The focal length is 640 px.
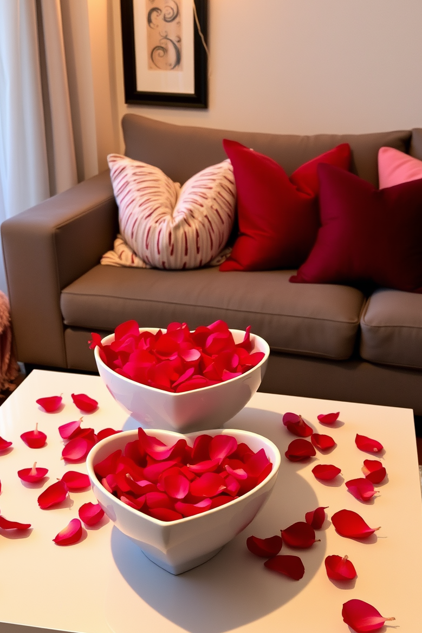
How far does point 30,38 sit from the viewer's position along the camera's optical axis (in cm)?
257

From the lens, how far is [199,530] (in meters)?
0.87

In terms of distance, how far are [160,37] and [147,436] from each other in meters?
2.31

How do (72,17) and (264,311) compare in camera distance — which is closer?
(264,311)

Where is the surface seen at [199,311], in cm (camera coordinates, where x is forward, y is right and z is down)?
(210, -4, -2)

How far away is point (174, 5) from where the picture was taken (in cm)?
276

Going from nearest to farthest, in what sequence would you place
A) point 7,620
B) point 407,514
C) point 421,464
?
point 7,620, point 407,514, point 421,464

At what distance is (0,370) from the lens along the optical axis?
228 cm

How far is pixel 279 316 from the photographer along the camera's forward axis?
80.3 inches

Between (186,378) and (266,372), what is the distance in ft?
3.42

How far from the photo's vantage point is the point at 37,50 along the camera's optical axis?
260 cm

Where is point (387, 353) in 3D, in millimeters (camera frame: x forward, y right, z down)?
(1991, 548, 116)

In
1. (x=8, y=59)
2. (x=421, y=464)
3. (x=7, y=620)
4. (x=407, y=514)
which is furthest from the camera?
(x=8, y=59)

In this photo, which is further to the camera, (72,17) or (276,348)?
(72,17)

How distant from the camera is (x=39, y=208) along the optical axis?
2.27 metres

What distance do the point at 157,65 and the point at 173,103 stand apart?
0.18 metres

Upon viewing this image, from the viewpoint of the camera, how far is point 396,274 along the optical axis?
2122mm

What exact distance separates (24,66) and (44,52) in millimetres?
148

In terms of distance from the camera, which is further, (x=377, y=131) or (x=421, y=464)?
(x=377, y=131)

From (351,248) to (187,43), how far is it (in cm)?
133

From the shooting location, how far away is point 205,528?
2.85 ft

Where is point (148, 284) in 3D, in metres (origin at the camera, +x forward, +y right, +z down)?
(2.20, -0.21, -0.11)

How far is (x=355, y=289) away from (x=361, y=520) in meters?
1.22
